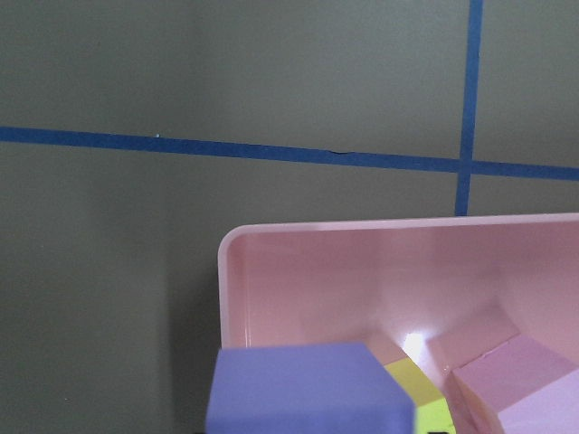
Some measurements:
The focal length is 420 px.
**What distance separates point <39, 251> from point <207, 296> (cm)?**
12.0

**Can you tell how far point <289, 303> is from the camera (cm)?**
30.7

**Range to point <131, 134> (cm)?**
29.0

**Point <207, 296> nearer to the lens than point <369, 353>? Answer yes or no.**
no

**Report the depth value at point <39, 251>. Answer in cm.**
29.2

